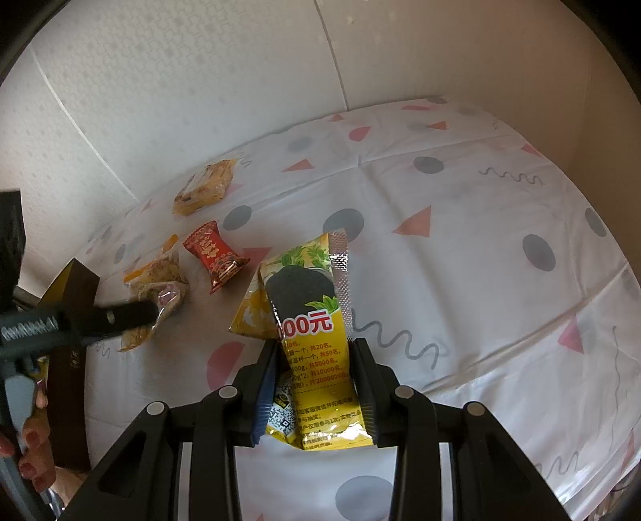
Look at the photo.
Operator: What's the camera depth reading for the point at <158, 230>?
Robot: Roughly 9.9 inches from the viewpoint.
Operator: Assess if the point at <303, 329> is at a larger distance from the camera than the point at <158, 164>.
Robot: no
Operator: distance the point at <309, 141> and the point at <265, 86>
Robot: About 4.7 inches.
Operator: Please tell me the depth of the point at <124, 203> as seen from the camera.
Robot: 13.3 inches.
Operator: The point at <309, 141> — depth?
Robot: 9.9 inches.
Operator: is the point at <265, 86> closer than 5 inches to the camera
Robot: no
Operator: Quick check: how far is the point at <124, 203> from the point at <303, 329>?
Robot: Around 17.7 inches.
